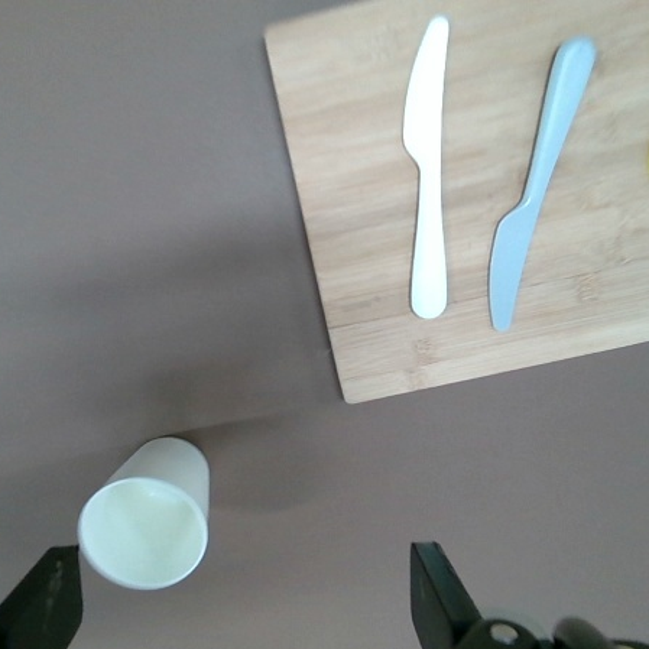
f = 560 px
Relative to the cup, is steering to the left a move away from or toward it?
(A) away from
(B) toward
(B) toward
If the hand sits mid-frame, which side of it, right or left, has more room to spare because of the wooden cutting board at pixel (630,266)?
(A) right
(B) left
(B) left
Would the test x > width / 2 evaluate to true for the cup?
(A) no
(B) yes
(A) no
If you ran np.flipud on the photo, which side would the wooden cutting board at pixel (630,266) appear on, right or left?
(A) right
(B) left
(A) right
